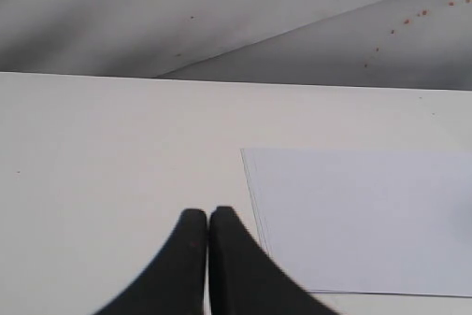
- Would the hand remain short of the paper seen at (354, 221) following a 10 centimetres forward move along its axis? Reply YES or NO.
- YES
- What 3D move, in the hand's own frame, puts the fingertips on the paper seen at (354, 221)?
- right by 14.1 centimetres; down by 15.9 centimetres; forward by 28.4 centimetres
